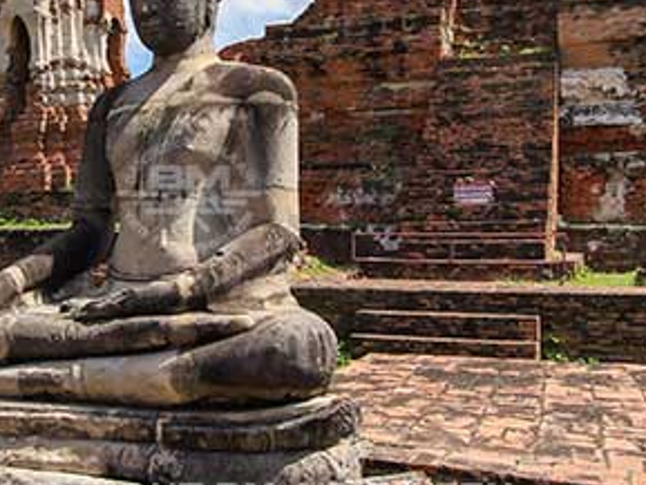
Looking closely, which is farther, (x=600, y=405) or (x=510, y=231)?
(x=510, y=231)

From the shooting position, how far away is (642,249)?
34.8ft

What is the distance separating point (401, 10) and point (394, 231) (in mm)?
5401

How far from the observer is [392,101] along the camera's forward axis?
41.8ft

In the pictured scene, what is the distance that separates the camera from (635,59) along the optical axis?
493 inches

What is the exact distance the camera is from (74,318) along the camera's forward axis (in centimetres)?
376

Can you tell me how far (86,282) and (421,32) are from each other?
30.1ft

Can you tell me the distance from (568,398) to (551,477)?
204 cm

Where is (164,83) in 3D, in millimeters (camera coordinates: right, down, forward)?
(-738, -739, 4159)

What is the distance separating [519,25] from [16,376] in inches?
487

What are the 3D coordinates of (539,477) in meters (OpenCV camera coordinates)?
(0.81, 0.89, 3.68)

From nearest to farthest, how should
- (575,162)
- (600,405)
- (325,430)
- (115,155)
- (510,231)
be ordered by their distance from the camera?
(325,430) → (115,155) → (600,405) → (510,231) → (575,162)

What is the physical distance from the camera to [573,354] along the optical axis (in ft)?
25.6

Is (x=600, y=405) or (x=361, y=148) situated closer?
(x=600, y=405)

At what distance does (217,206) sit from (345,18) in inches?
443

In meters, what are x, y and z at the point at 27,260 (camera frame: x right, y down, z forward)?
(-1.41, 0.09, 4.21)

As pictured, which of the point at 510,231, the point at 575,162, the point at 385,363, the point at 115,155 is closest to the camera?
the point at 115,155

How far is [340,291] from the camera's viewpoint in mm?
8211

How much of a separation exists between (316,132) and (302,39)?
4.74 ft

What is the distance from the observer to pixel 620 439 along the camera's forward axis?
181 inches

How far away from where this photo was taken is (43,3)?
22.7 metres

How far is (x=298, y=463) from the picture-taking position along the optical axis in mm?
3393

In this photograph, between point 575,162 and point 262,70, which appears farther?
point 575,162
